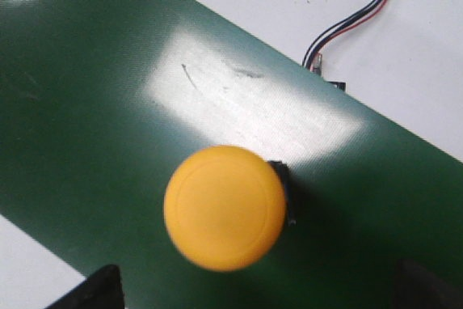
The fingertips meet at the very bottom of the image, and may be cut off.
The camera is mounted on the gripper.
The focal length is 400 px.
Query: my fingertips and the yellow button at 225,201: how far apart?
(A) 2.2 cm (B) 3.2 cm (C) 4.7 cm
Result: B
